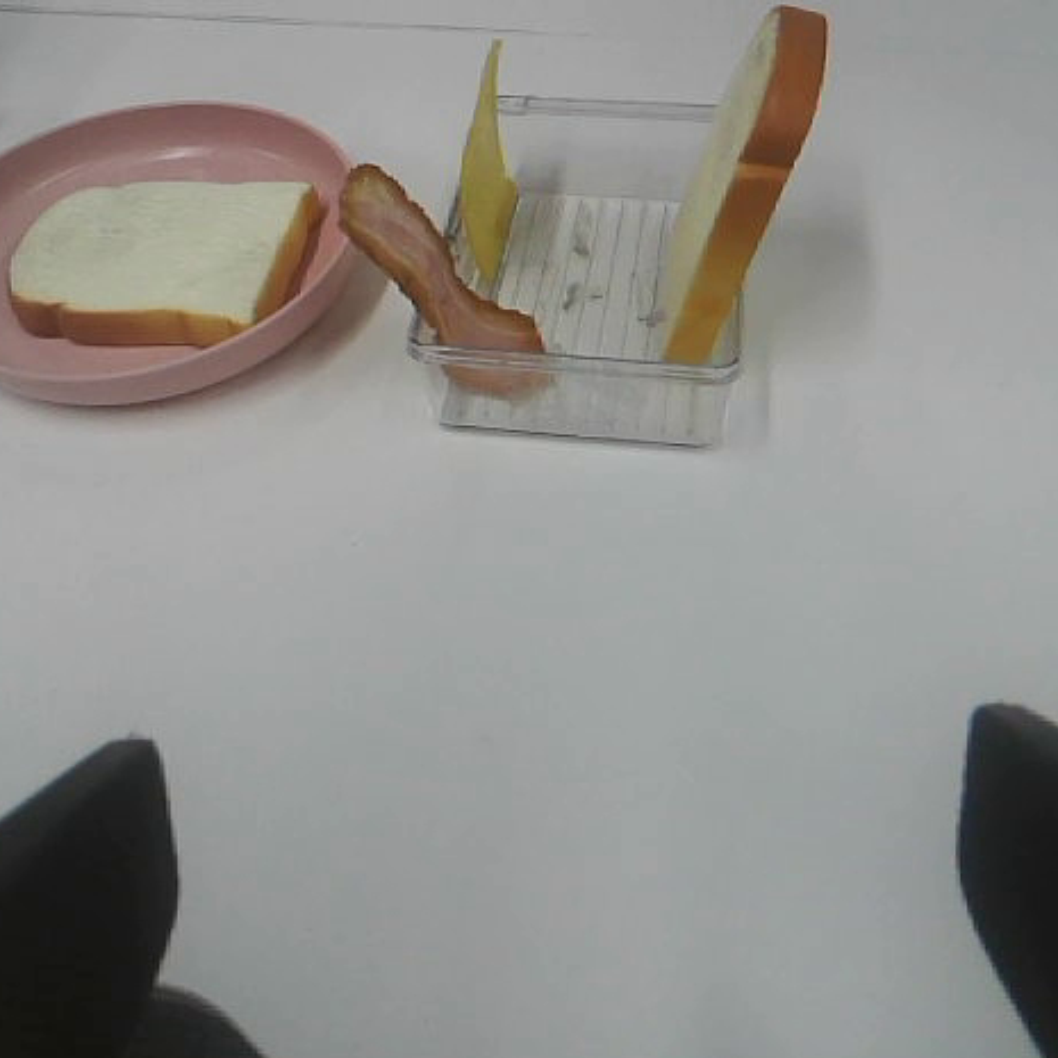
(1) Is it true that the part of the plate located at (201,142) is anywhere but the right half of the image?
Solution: Yes
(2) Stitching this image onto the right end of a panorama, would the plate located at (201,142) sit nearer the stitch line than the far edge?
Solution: Yes
